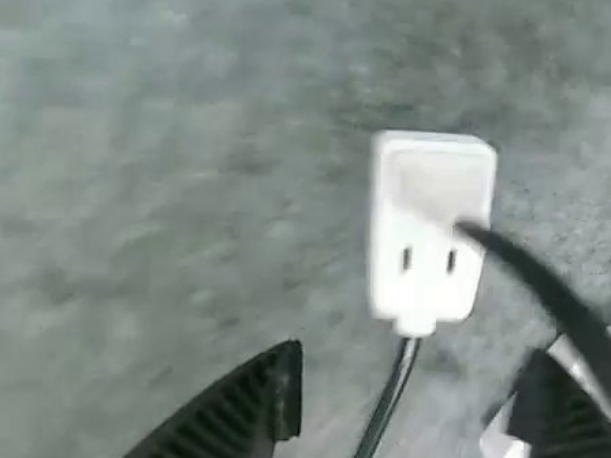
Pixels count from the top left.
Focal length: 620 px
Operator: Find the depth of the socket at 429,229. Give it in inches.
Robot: 6.4 in
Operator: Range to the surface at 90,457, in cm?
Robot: 19.9 cm
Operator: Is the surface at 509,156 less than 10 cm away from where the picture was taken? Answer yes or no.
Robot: no
